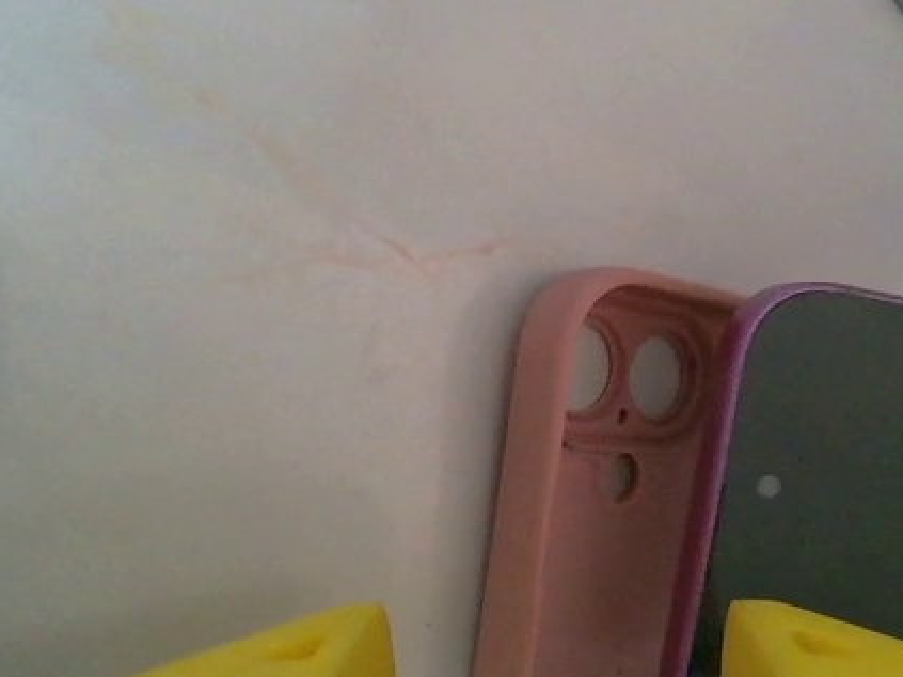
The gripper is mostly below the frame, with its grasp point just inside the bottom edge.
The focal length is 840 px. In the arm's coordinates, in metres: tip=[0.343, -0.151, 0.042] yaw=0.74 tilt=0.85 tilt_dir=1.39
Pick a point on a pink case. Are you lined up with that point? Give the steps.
Pink case: at (575, 549)
Going straight down, the gripper lands at: (431, 596)
Gap right in the picture ≈ 0.024 m
Gap up in the picture ≈ 0.003 m
Picture right, in the arm's axes = (cos(yaw), sin(yaw)) = (cos(0.74), sin(0.74)) = (0.738, 0.674)
Picture up, in the arm's axes = (-sin(yaw), cos(yaw)) = (-0.674, 0.738)
Move = gap right · picture right + gap up · picture up = 0.024 · (0.738, 0.674) + 0.003 · (-0.674, 0.738) = (0.016, 0.018) m
Goal = tip + move = (0.343, -0.151) + (0.016, 0.018) = (0.359, -0.133) m
Distance to move = √(0.016² + 0.018²) = 0.024 m
Lined up (within 0.02 m)? 0.024 ≥ 0.02, so no
